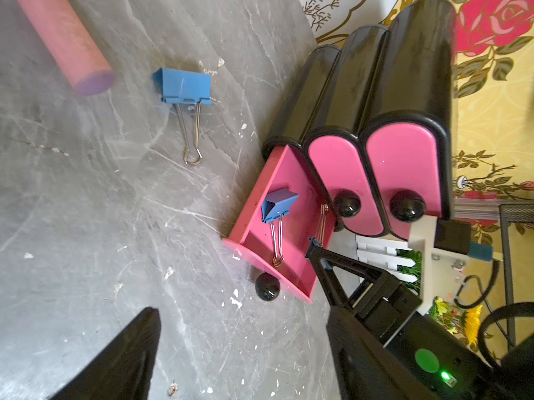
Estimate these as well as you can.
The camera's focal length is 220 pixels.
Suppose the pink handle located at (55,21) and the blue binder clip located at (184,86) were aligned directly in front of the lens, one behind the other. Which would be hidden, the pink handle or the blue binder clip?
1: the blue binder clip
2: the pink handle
1
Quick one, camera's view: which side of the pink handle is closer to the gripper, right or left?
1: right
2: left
1
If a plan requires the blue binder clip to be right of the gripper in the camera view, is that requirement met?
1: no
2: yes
1
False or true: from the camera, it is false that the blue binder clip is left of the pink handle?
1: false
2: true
2
